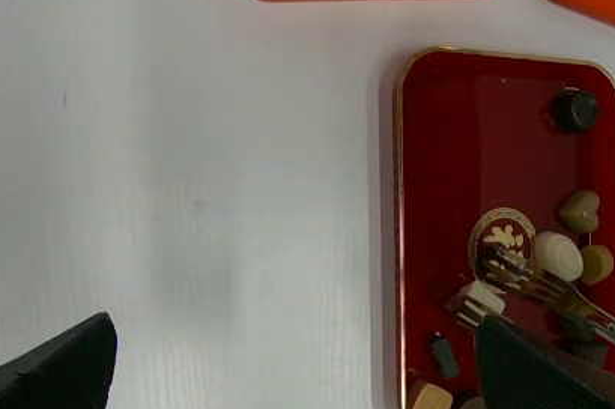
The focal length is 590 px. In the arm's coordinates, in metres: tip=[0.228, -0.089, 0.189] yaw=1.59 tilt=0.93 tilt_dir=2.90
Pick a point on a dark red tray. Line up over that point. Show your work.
Dark red tray: at (478, 148)
Going straight down, the gripper lands at: (189, 297)
Error right in the image: about 0.180 m
Error up in the image: about 0.093 m
Image right, in the arm's axes = (cos(yaw), sin(yaw)) = (cos(1.59), sin(1.59)) = (-0.019, 1.000)
Image up, in the arm's axes = (-sin(yaw), cos(yaw)) = (-1.000, -0.019)
Move = error right * image right + error up * image up = 0.180 * (-0.019, 1.000) + 0.093 * (-1.000, -0.019) = (-0.096, 0.178) m
New position = tip + move = (0.228, -0.089) + (-0.096, 0.178) = (0.132, 0.089) m
Length of the move = sqrt((-0.096)^2 + 0.178^2) = 0.202 m
Lined up before the move (within 0.02 m)? 0.202 >= 0.02, so no
